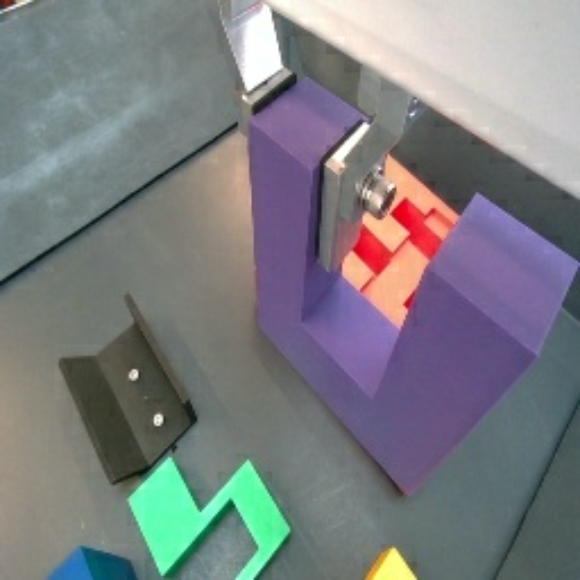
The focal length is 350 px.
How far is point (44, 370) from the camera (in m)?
0.397
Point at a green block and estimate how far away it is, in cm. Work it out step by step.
Location: (171, 519)
Edges: (136, 516), (285, 521)
Apparent span = sqrt((285 - 136)^2 + (521 - 516)^2) = 149 px
Real span: about 13.3 cm
Distance = focal length * real span / apparent span = 350 * 13.3 / 149 = 31.2 cm
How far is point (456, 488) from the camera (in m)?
0.355
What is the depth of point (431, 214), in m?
0.448
